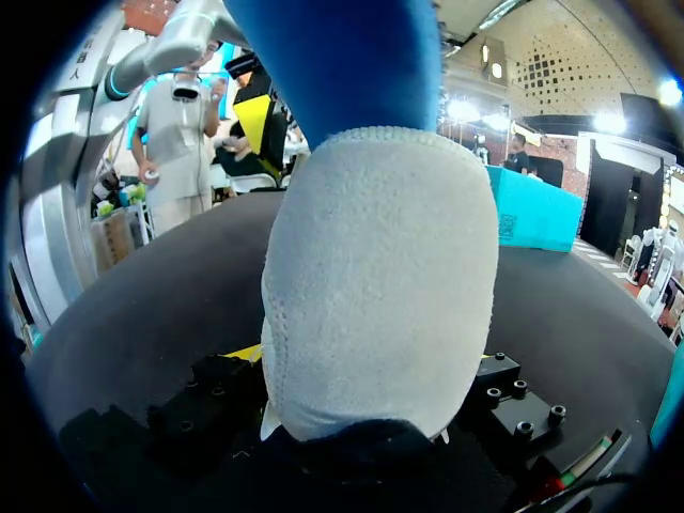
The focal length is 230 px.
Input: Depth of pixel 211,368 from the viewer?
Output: 63 mm
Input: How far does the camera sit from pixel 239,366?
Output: 67 mm
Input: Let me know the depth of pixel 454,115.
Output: 4426 mm
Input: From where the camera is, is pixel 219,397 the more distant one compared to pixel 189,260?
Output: no
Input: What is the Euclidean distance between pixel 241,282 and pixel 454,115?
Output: 6205 mm
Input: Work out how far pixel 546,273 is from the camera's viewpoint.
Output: 264 mm
